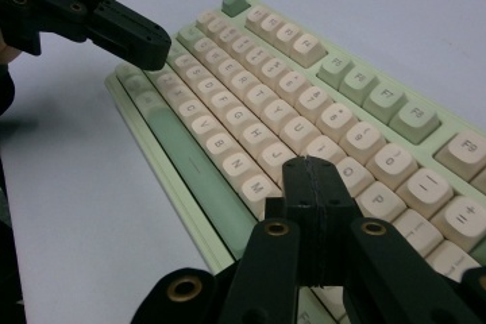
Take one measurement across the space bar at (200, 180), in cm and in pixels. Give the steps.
True size ≈ 1.7 cm
Opposite edges: (189, 189), (217, 170)
Size in the image = √((217 - 189)² + (189 - 170)²) = 34 px
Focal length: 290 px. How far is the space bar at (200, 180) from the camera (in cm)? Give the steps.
Depth = focal length · true size / size in the image = 290 · 1.7 / 34 = 14.5 cm
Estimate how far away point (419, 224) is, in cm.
12.0
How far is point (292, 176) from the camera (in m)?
0.092
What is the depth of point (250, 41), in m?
0.206
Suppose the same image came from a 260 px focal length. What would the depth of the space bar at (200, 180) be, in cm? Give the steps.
Depth = focal length · true size / size in the image = 260 · 1.7 / 34 = 13.0 cm
